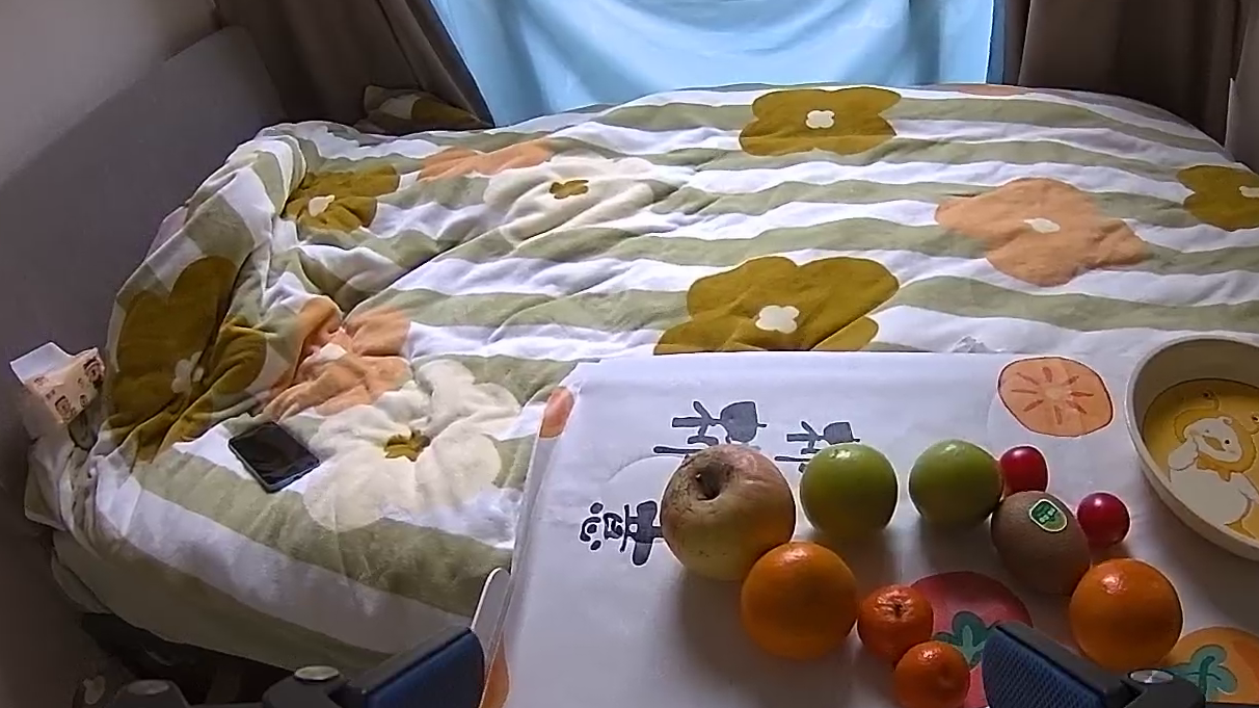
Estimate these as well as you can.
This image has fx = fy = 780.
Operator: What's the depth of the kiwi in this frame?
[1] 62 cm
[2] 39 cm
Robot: 2
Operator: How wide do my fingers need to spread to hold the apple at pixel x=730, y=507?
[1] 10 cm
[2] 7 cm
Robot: 2
